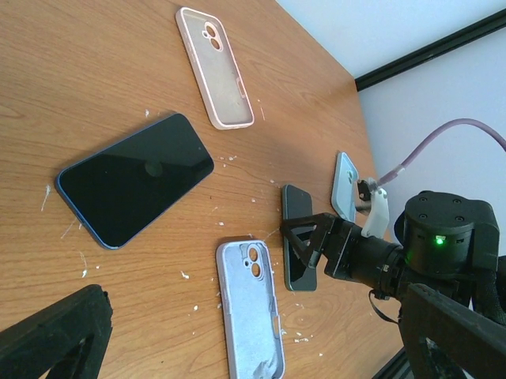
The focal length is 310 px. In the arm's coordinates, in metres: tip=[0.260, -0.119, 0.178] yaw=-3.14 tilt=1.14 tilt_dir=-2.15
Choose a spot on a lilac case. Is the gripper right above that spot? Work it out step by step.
Lilac case: at (248, 296)
Where the gripper would land: (50, 316)
Offset right in the picture ≈ 0.190 m
Offset up in the picture ≈ 0.028 m
Picture right, in the arm's axes = (cos(yaw), sin(yaw)) = (cos(-3.14), sin(-3.14)) = (-1.000, -0.002)
Picture up, in the arm's axes = (-sin(yaw), cos(yaw)) = (0.002, -1.000)
Move = offset right · picture right + offset up · picture up = 0.190 · (-1.000, -0.002) + 0.028 · (0.002, -1.000) = (-0.190, -0.028) m
Goal = tip + move = (0.260, -0.119) + (-0.190, -0.028) = (0.070, -0.147) m
Distance to move = √((-0.190)² + (-0.028)²) = 0.192 m
Lined up (within 0.02 m)? 0.192 ≥ 0.02, so no
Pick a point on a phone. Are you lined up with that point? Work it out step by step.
Phone: at (122, 187)
Where the gripper would land: (50, 316)
Offset right in the picture ≈ 0.027 m
Offset up in the picture ≈ 0.099 m
Picture right, in the arm's axes = (cos(yaw), sin(yaw)) = (cos(-3.14), sin(-3.14)) = (-1.000, -0.002)
Picture up, in the arm's axes = (-sin(yaw), cos(yaw)) = (0.002, -1.000)
Move = offset right · picture right + offset up · picture up = 0.027 · (-1.000, -0.002) + 0.099 · (0.002, -1.000) = (-0.027, -0.099) m
Goal = tip + move = (0.260, -0.119) + (-0.027, -0.099) = (0.233, -0.218) m
Distance to move = √((-0.027)² + (-0.099)²) = 0.103 m
Lined up (within 0.02 m)? 0.103 ≥ 0.02, so no
